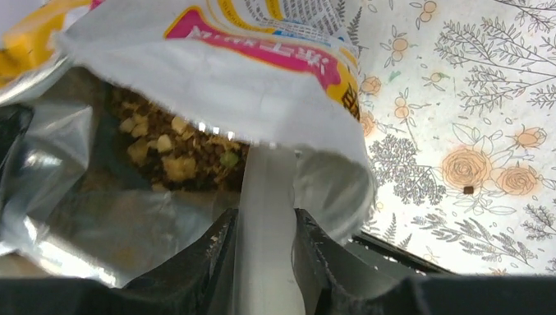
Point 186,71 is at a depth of 0.151 metres.
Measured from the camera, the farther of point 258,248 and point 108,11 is point 108,11.
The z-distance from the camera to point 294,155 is 0.150 metres.
